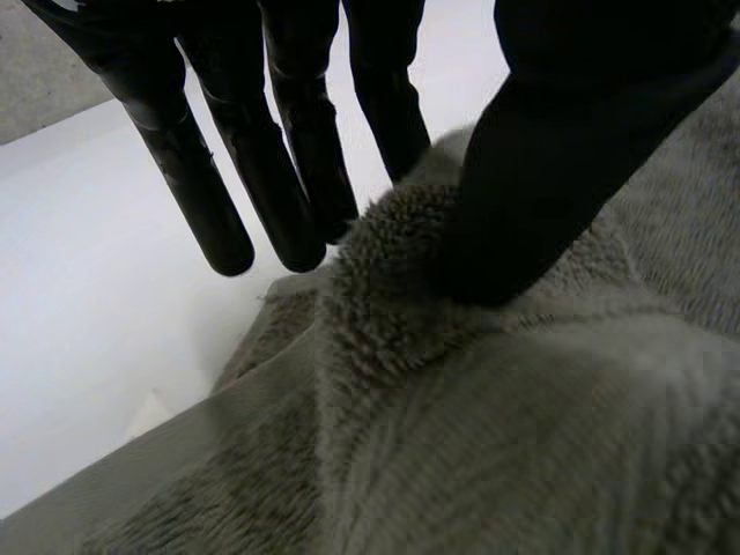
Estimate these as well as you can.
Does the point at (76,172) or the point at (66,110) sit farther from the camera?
The point at (66,110) is further.
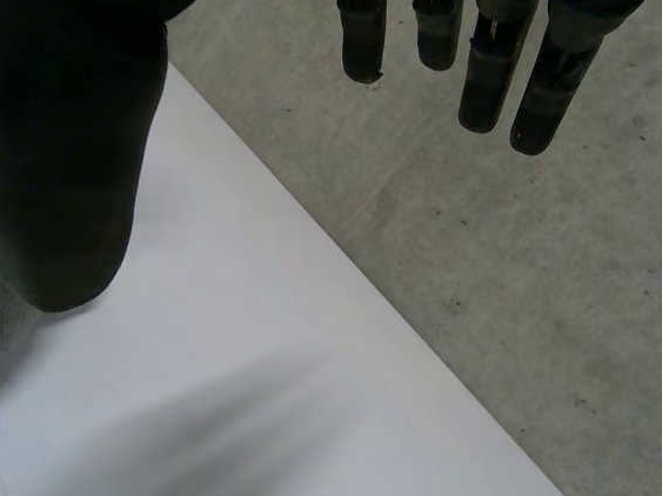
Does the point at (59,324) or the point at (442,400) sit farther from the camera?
The point at (442,400) is further.
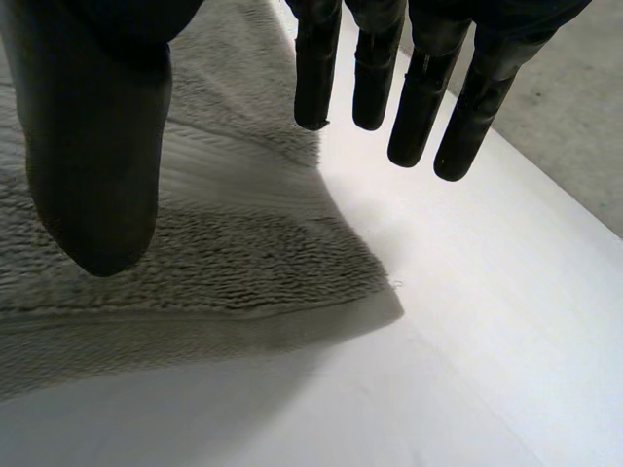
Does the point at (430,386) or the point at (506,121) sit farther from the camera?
The point at (506,121) is further.
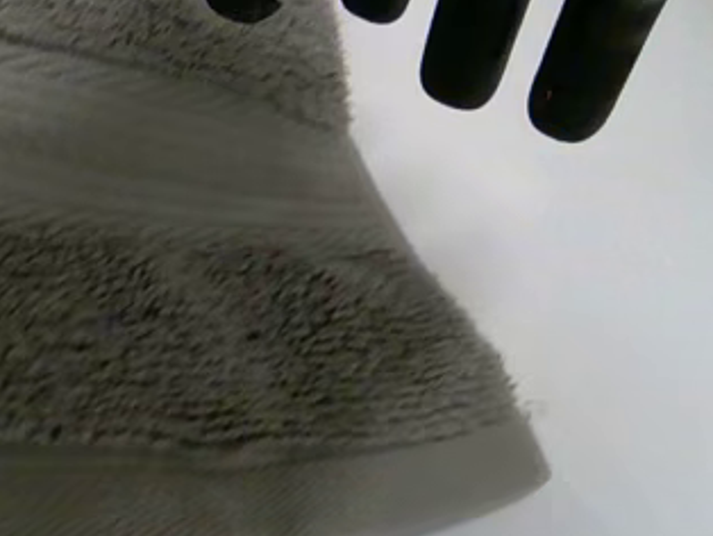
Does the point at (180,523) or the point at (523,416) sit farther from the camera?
The point at (523,416) is further.
